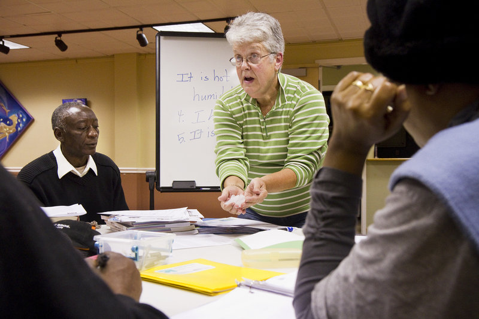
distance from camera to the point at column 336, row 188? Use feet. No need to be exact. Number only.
4
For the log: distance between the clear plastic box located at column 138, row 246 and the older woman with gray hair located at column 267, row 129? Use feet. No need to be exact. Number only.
2
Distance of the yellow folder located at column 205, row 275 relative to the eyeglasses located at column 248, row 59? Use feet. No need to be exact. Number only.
3
